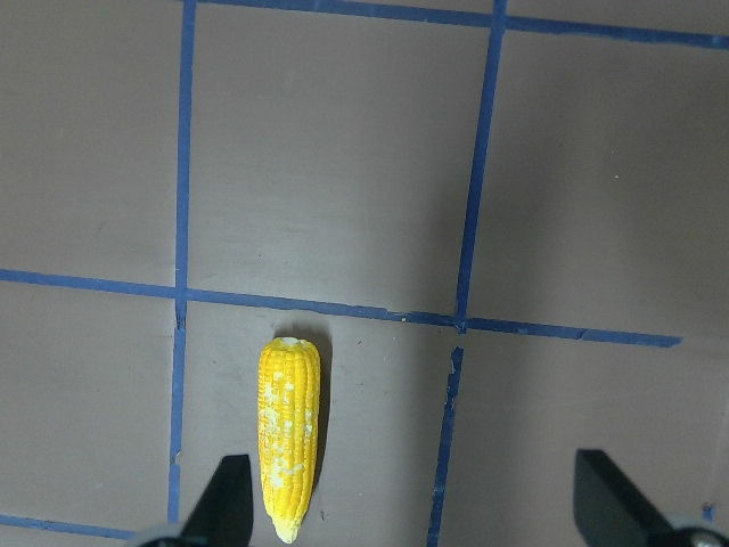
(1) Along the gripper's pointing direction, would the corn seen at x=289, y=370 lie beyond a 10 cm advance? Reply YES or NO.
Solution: YES
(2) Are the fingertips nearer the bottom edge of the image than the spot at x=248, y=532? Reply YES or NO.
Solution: NO
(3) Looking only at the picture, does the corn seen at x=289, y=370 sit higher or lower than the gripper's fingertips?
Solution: higher
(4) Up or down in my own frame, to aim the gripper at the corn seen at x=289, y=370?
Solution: down
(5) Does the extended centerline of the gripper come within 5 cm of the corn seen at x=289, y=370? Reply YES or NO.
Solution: NO
